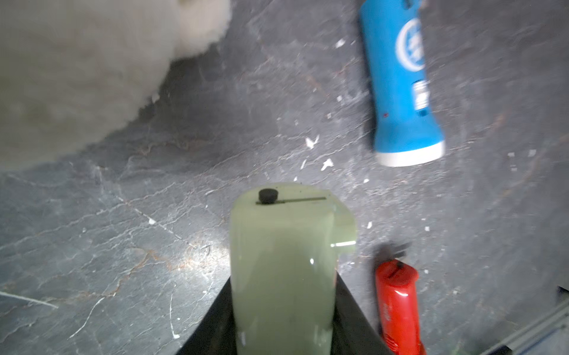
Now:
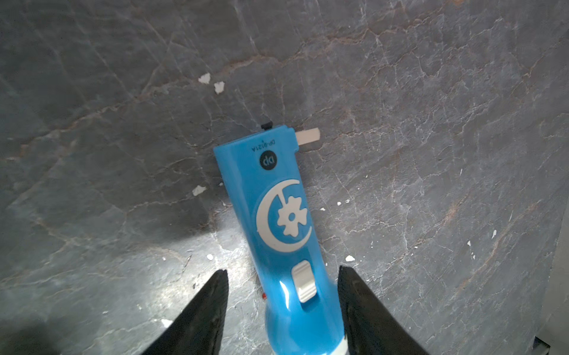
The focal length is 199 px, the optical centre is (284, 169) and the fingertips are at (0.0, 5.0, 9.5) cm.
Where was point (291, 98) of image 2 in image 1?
out of view
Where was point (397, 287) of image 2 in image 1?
[453, 174]
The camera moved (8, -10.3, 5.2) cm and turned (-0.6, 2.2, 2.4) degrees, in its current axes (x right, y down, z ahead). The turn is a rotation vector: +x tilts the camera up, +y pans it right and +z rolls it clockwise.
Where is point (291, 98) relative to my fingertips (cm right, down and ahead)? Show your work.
In image 1: out of view, so can't triangulate
Estimated depth: about 11.1 cm
Right of the camera: about 0.4 cm
Down from the camera: about -3.7 cm
Offset = (right, down, depth) - fingertips = (0.4, -3.7, 11.1) - (0.0, 5.0, 9.5) = (0.4, -8.7, 1.6) cm
Would closing now pinch that exact spot? no
